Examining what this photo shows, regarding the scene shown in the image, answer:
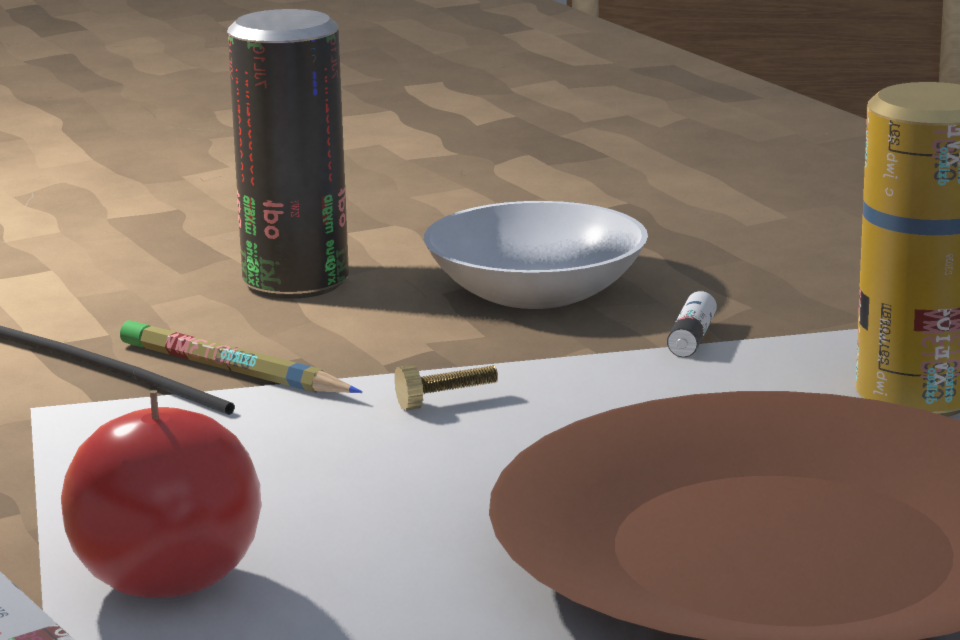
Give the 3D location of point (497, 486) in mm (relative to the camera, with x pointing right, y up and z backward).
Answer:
(7, -62, -845)

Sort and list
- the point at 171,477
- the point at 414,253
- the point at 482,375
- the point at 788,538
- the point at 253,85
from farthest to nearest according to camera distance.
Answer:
the point at 414,253 → the point at 253,85 → the point at 482,375 → the point at 788,538 → the point at 171,477

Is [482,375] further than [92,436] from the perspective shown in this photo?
Yes

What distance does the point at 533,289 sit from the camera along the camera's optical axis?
1059 mm

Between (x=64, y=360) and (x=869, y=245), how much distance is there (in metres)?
0.37

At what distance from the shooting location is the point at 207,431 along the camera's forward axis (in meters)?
0.80

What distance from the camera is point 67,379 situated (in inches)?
39.89

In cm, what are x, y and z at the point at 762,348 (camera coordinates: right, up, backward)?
(12.9, -1.3, -102.9)

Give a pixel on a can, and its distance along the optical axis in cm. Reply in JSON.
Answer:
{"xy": [289, 152], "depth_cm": 107.6}

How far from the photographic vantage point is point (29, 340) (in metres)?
1.05

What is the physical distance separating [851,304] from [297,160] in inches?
10.80

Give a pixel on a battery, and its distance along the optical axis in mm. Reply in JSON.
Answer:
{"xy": [691, 324], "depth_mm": 1021}

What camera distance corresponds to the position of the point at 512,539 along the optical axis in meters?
0.81

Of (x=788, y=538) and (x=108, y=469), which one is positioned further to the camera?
(x=788, y=538)

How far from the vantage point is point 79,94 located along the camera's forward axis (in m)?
1.48

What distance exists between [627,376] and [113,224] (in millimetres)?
352

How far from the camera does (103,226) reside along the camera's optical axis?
121.9cm

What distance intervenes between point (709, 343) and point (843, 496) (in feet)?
0.58

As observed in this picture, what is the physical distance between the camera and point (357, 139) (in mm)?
1367
